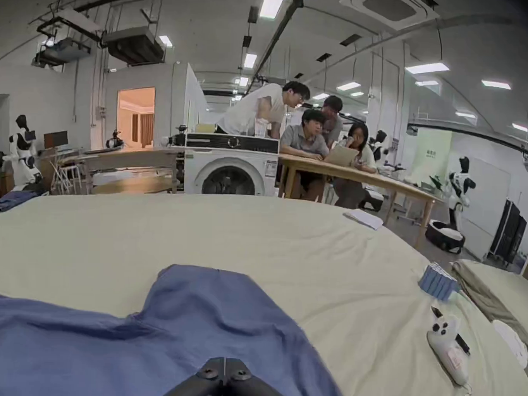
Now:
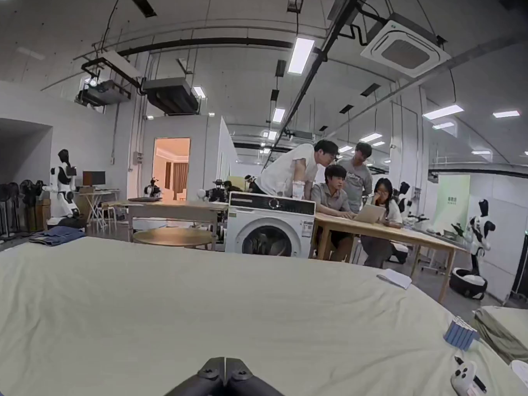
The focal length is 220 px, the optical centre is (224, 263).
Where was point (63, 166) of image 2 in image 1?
[21, 131]
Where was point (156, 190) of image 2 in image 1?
[119, 142]
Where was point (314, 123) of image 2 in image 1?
[289, 70]
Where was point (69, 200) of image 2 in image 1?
[30, 166]
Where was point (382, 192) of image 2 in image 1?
[358, 136]
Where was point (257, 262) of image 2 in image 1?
[214, 201]
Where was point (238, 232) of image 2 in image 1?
[196, 174]
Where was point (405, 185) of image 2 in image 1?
[381, 134]
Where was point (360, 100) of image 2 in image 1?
[339, 50]
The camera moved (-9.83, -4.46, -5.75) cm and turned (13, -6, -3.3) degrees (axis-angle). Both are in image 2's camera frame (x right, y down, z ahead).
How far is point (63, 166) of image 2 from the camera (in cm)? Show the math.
Same point in image 1: (21, 131)
Lens distortion: too large to triangulate
Estimated depth ≈ 282.3 cm
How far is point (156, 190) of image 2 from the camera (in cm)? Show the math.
Same point in image 1: (119, 142)
Lens distortion: too large to triangulate
Estimated depth ≈ 355.2 cm
